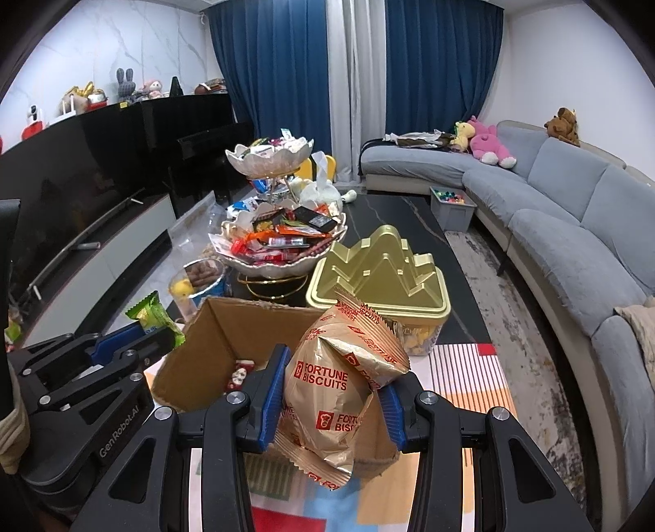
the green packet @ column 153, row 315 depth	0.137 meters
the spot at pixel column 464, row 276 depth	0.533 meters
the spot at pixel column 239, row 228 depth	0.487 meters
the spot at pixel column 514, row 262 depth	0.978 meters
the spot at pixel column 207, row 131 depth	1.403 meters
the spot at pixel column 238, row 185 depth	1.942 meters
